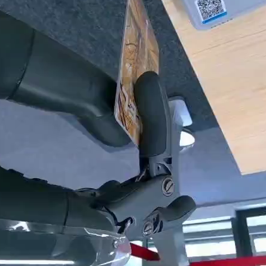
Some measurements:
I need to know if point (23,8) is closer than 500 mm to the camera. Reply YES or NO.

NO.

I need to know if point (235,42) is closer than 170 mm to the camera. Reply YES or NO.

NO.

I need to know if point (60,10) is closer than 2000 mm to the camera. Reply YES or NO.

YES.

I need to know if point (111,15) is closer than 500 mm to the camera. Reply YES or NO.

NO.

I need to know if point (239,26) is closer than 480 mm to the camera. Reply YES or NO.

YES.

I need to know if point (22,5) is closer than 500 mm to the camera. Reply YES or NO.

NO.

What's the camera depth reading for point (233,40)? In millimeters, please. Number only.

290

